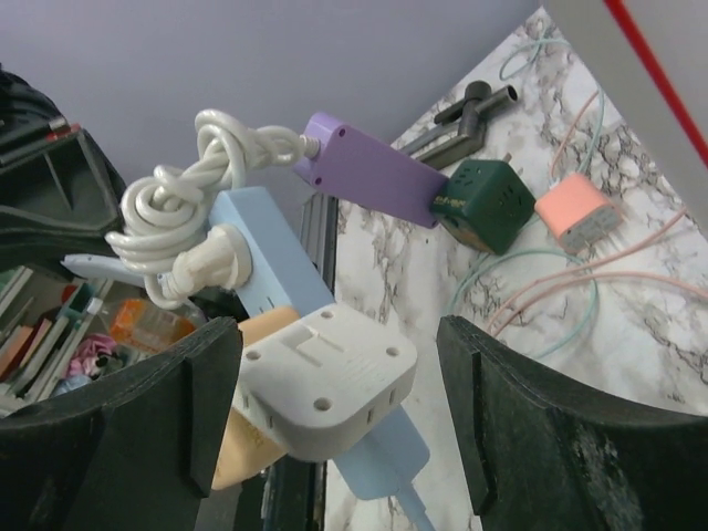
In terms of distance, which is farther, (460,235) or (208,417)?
(460,235)

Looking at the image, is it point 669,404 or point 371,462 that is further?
point 669,404

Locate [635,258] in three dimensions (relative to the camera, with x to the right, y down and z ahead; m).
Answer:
(0.179, -0.006, 0.277)

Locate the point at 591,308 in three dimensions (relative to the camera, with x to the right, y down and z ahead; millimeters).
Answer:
(154, 26, 283)

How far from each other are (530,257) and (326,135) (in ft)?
0.606

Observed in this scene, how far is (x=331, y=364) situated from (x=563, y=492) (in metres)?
0.105

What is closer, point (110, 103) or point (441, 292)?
point (441, 292)

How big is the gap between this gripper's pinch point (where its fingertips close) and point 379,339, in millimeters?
32

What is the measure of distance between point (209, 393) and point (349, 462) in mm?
105

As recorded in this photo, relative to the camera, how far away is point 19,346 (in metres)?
1.993

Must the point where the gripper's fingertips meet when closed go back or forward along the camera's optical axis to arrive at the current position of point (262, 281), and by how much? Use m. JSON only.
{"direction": "forward", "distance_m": 0.074}

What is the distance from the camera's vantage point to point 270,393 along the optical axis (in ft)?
0.467

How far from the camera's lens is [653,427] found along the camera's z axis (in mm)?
42

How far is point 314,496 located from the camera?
1.329 ft

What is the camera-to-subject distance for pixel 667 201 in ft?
0.917

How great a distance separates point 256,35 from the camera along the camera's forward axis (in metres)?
0.606

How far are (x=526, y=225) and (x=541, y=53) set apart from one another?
0.764 feet

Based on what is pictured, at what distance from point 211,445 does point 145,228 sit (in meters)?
0.147

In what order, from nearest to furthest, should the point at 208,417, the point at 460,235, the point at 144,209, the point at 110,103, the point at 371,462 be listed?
1. the point at 208,417
2. the point at 371,462
3. the point at 144,209
4. the point at 460,235
5. the point at 110,103

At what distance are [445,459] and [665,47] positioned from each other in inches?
11.46

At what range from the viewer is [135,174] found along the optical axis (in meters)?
0.768

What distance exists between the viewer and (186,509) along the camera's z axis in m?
0.099

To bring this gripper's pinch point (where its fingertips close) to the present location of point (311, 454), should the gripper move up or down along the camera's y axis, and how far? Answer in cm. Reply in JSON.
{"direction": "down", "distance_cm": 4.0}

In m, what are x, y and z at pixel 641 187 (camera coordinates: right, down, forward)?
(0.198, -0.056, 0.299)

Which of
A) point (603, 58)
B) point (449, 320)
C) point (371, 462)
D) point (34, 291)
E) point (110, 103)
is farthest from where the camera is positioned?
point (34, 291)

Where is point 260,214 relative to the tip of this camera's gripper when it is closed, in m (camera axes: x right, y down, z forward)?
(-0.044, -0.048, 0.077)

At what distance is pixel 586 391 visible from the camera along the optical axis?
81mm
